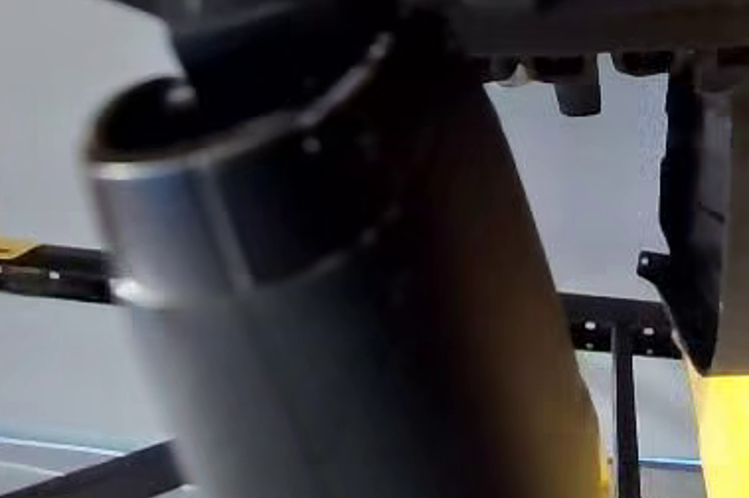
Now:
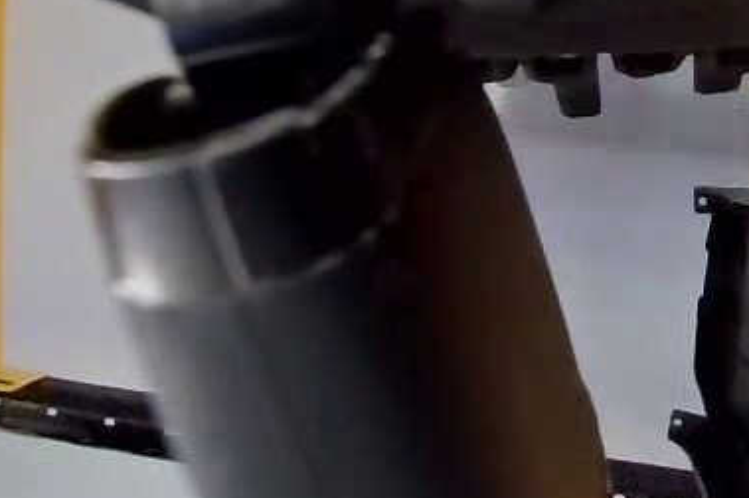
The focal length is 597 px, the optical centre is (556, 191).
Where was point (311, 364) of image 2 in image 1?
on the gripper
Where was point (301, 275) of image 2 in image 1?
on the gripper
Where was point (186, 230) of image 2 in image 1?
on the gripper
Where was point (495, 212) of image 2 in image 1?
on the gripper
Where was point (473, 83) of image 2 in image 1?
on the gripper
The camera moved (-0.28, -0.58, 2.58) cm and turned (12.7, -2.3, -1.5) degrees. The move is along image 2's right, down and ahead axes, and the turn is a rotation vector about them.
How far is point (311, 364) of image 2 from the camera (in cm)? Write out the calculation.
Match in image 1: it moves with the camera, so can't triangulate
Depth ≈ 4.7 cm
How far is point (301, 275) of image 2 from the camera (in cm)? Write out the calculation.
Match in image 1: it moves with the camera, so can't triangulate
Depth ≈ 4.4 cm
